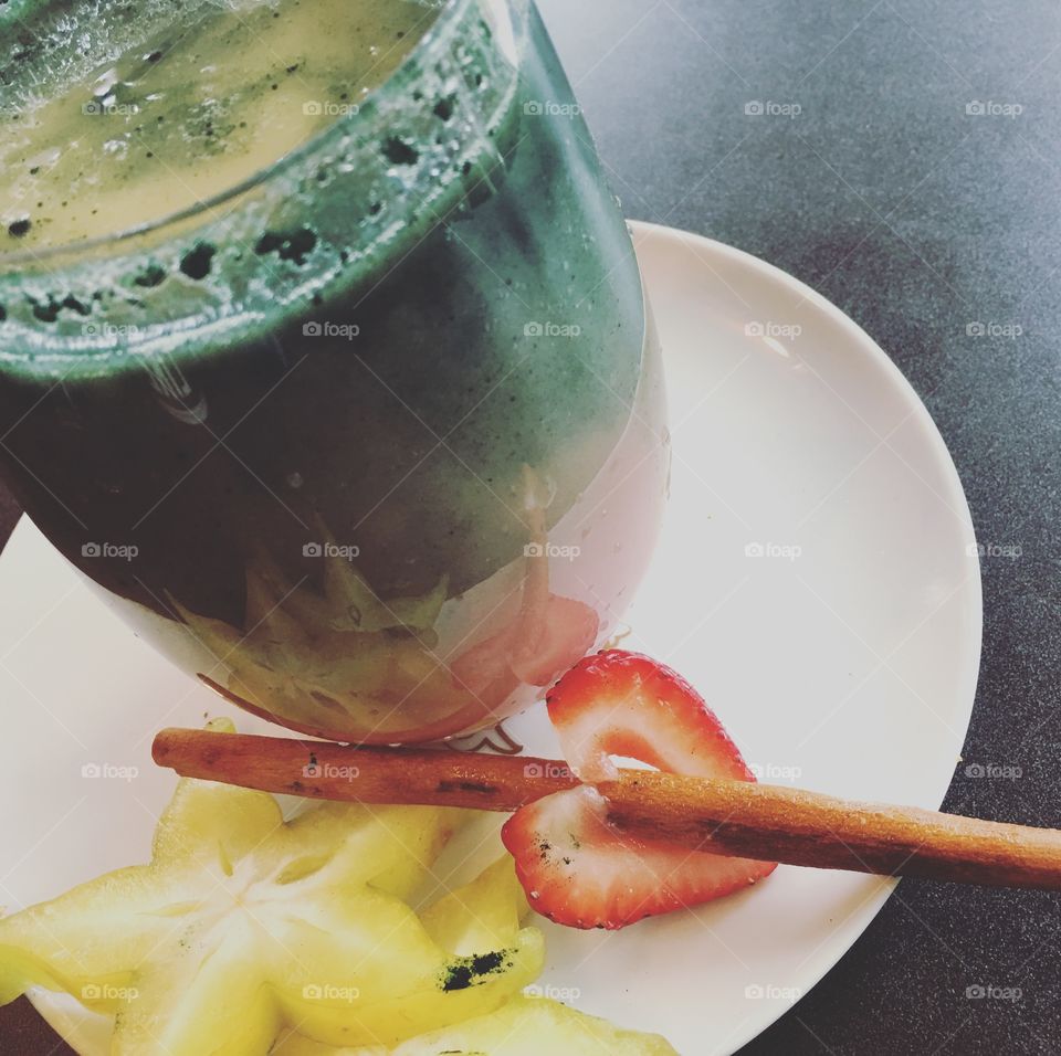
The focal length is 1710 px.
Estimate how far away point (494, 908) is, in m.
0.24
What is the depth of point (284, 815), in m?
0.27
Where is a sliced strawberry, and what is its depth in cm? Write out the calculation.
Location: (579, 822)
Edges: (603, 926), (645, 656)
Apparent size = sqrt((645 - 603)^2 + (926 - 656)^2) = 273 px
True size ≈ 3.9 cm
Depth = focal length * true size / apparent size = 1710 * 3.9 / 273 = 24.4 cm
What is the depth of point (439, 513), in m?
0.21
